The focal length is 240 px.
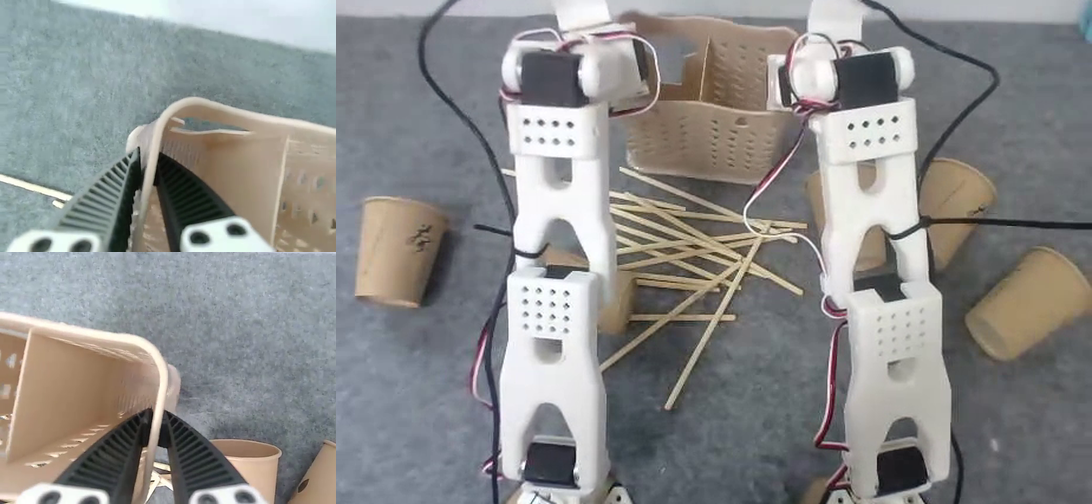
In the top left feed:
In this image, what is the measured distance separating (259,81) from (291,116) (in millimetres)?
61

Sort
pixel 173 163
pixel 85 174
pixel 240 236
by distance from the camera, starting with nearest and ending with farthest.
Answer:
pixel 240 236, pixel 173 163, pixel 85 174

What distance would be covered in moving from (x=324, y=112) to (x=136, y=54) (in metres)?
0.258

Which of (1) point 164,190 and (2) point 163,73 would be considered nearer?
(1) point 164,190

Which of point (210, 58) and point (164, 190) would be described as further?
point (210, 58)

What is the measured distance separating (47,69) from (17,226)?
0.164 m

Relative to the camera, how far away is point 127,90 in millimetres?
279

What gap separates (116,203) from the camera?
0.088 m

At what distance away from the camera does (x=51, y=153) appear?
24.9 centimetres

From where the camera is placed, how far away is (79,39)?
0.280 meters

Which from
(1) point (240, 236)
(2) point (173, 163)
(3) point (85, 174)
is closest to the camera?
(1) point (240, 236)

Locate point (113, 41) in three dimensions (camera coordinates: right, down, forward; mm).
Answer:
(-60, -99, 286)

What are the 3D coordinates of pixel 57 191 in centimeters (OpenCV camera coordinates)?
(-10.6, 6.7, 23.9)

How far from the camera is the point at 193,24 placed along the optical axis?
304 mm

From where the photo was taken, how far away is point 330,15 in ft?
0.958

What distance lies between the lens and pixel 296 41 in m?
0.320

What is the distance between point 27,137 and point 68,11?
155 millimetres

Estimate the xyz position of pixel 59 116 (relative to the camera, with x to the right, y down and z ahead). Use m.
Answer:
(-0.113, -0.008, 0.259)

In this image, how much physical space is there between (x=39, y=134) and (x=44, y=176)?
44mm

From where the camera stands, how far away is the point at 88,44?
280mm

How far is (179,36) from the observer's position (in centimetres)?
30.2

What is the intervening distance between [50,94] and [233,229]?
0.804ft

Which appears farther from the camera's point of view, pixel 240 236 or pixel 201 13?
pixel 201 13
